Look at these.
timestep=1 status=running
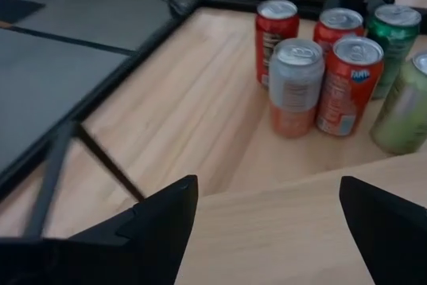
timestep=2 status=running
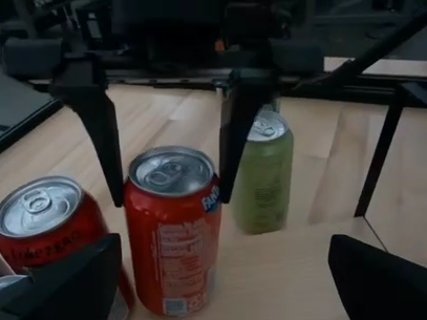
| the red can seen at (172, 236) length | 12.5cm |
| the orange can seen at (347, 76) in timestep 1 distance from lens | 28.6cm |
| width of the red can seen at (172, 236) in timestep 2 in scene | 5.7cm |
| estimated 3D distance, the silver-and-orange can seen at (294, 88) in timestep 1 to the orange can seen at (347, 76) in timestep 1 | 6.0cm |
